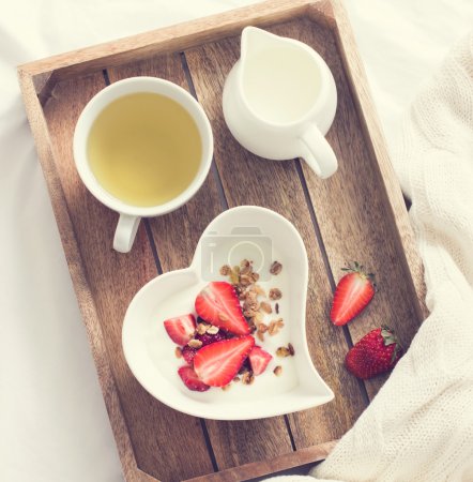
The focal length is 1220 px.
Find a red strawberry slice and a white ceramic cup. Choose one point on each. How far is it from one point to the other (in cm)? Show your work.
Red strawberry slice: pixel (352, 295), depth ≈ 81.7 cm
White ceramic cup: pixel (105, 195), depth ≈ 79.5 cm
Offset across the image ≈ 17.5 cm
Depth offset = 81.7 - 79.5 = 2.2 cm
Distance = sqrt(offset across the image^2 + depth offset^2) = sqrt(17.5^2 + 2.2^2) = 17.6 cm
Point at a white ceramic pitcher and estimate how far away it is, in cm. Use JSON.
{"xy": [281, 101], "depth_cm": 82.0}
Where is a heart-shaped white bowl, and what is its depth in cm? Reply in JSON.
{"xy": [180, 300], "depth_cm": 82.0}
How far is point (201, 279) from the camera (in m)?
0.82
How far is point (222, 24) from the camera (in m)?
0.82
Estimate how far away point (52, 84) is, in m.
0.83
